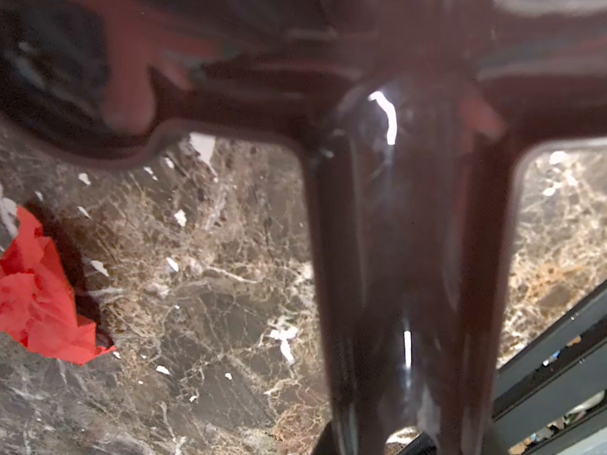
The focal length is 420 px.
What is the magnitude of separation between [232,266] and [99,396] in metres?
0.163

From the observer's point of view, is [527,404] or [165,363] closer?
[527,404]

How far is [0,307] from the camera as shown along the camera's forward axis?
0.701 feet

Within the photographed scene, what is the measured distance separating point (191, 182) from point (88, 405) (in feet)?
0.675

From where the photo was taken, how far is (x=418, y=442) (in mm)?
84

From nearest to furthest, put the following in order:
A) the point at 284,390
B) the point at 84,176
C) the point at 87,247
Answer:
1. the point at 84,176
2. the point at 87,247
3. the point at 284,390

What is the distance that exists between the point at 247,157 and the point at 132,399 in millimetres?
195

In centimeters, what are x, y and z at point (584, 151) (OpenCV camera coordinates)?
(7.5, -1.9, 9.8)

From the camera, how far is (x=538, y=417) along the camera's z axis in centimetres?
17.9

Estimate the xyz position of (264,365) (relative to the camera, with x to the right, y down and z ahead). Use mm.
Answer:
(-16, 61, 215)

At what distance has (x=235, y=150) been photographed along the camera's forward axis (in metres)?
0.139

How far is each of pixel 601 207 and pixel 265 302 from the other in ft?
0.428

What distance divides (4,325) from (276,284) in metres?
0.134

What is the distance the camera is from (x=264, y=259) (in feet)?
0.548

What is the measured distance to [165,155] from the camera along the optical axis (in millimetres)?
150

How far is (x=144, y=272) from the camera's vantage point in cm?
19.5

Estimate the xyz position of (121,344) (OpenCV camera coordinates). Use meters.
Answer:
(-0.085, 0.053, 0.241)

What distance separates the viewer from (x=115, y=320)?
0.743 feet

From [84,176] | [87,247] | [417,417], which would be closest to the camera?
[417,417]

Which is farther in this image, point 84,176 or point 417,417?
point 84,176

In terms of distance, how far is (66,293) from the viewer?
0.188 m

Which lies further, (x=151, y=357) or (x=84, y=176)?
(x=151, y=357)

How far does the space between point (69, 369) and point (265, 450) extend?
117 mm
